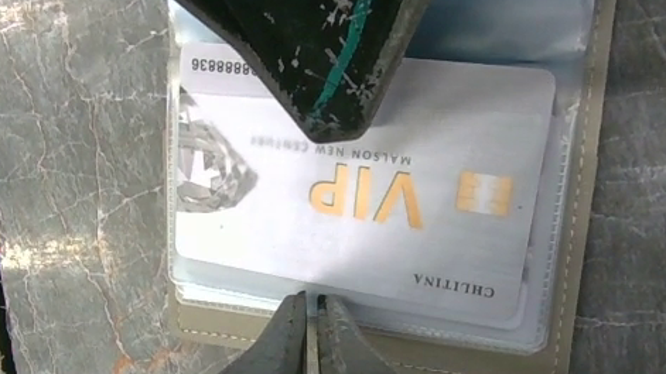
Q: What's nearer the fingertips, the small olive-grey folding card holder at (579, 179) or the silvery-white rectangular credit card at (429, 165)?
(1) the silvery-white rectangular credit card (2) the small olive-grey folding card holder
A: 1
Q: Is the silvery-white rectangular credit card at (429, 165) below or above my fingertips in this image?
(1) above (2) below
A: 1
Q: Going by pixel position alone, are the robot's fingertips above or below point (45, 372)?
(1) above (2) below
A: 1
